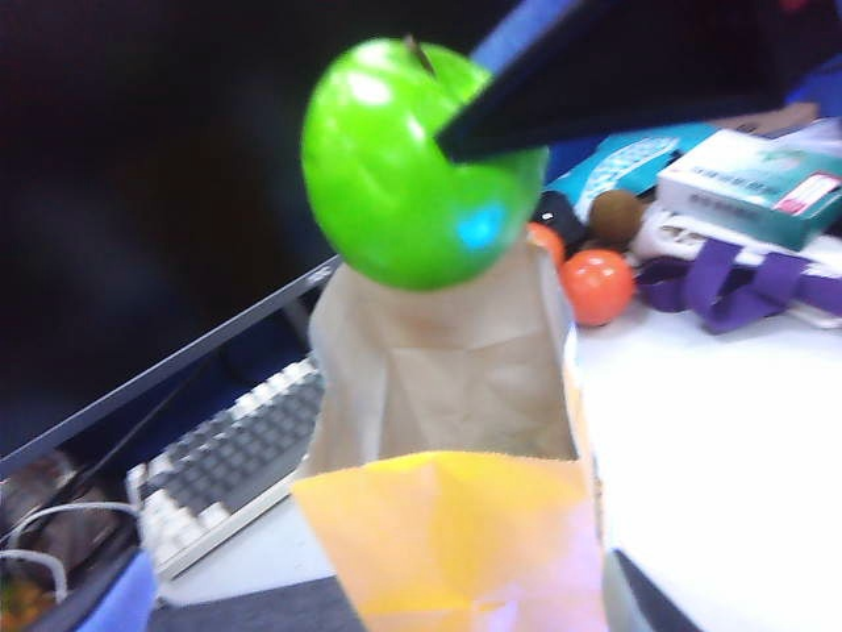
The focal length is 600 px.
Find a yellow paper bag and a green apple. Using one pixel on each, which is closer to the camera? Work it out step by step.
Yellow paper bag: at (447, 528), depth ≈ 20.3 cm
Green apple: at (400, 166), depth ≈ 16.6 cm
Compare the depths: 16.6 < 20.3
Closer: green apple
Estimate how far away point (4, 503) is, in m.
0.52
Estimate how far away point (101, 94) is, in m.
0.41
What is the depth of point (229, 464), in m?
0.59
